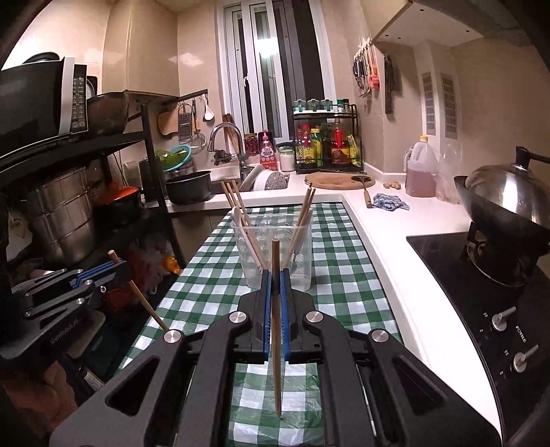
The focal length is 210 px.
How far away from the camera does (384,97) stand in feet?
2.31

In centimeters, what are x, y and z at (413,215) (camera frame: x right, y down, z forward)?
(44.4, -3.2, 57.0)

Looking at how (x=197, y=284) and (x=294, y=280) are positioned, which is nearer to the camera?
(x=294, y=280)

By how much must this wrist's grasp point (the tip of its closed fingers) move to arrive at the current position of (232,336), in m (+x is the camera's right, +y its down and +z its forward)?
(-0.017, 0.004, -0.060)

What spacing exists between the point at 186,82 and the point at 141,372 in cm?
165.5

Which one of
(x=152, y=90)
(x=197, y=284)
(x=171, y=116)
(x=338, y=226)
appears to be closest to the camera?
(x=197, y=284)

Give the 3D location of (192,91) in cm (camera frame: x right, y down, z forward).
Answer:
(-58.0, -94.3, 119.3)

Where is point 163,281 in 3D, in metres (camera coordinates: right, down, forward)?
(-0.586, 0.299, 0.978)

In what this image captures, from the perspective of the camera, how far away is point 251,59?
115.8 cm

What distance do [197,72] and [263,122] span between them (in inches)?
25.06

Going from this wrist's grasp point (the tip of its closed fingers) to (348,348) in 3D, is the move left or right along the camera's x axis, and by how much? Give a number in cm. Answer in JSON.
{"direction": "right", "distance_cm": 2.4}

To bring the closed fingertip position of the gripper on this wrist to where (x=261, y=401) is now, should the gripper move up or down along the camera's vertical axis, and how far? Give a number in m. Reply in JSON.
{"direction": "down", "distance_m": 0.206}

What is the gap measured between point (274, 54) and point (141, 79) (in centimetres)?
89.7

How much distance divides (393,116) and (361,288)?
2.559ft

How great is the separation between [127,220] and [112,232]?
0.279 feet

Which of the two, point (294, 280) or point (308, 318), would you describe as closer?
point (308, 318)

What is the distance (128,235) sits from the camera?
702 millimetres

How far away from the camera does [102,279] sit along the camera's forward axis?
4.75 inches

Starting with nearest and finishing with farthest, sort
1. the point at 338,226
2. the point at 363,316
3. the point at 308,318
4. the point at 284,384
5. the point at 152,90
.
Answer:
the point at 308,318, the point at 284,384, the point at 363,316, the point at 338,226, the point at 152,90

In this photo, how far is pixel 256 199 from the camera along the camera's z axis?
87.7 centimetres

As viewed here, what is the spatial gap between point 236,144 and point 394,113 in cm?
101.0

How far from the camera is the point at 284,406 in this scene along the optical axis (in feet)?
0.68

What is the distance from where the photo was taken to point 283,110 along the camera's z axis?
1296mm

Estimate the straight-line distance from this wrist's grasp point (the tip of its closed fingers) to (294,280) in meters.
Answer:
0.30

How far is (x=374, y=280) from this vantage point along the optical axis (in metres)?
0.42

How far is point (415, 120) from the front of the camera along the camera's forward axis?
721mm

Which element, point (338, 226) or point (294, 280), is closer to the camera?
point (294, 280)
